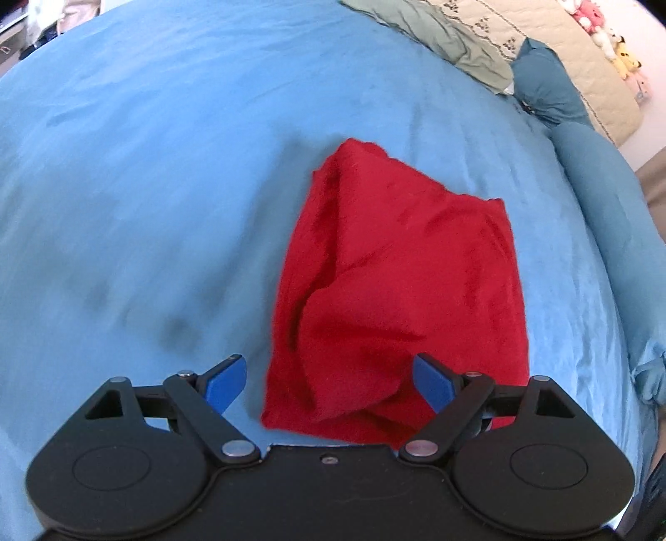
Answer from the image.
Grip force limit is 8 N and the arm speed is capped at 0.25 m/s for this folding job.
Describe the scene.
A folded red cloth lies on a bed covered with a blue sheet, between the open jaws of a black gripper with blue pads. Blue cushions and a grey-green cloth lie towards the top and right, next to a beige quilted surface. A few small plush toys sit in the top right corner.
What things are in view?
A folded red cloth, a bed with a blue sheet, blue pillows or cushions, a grey-green cloth, a beige quilted headboard or cushion, some small plush toys and a black gripper with blue pads.
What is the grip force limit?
The grip force limit is 8 N.
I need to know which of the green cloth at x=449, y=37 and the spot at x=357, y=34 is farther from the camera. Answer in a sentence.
Between the green cloth at x=449, y=37 and the spot at x=357, y=34, the object deeper in the scene is the green cloth at x=449, y=37.
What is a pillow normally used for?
A pillow is normally used to support the head while resting or sleeping.
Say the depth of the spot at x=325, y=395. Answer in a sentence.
The z-distance from the camera to the spot at x=325, y=395 is 15.1 centimeters.
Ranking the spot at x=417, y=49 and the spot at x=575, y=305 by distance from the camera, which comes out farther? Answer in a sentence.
Between the spot at x=575, y=305 and the spot at x=417, y=49, the one that lies farther from the camera is the spot at x=417, y=49.
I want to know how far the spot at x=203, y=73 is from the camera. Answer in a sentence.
The depth at the spot at x=203, y=73 is 25.5 centimeters.
